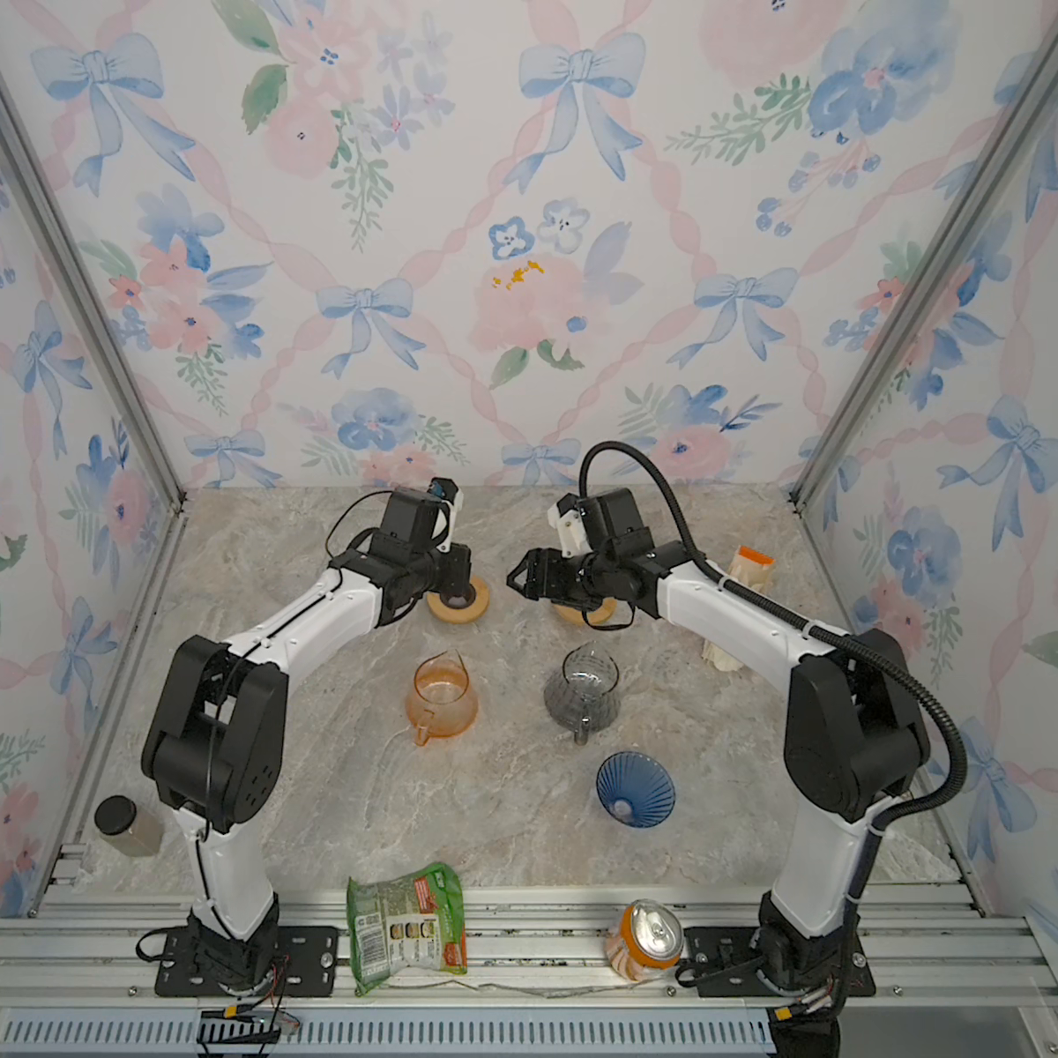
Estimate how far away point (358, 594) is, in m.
0.649
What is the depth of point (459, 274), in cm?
94.8
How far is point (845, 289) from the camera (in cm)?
96.0
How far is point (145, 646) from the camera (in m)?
1.038
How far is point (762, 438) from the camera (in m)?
1.174
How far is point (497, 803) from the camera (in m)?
0.875
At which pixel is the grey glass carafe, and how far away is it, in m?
(580, 698), 0.883 m
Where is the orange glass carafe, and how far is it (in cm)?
(443, 706), 95.1 cm
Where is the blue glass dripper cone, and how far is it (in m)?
(633, 789), 0.844 m
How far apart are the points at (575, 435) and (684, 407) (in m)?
0.189
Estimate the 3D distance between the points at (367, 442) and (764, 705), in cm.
77.4
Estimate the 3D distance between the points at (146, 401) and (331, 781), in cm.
70.0
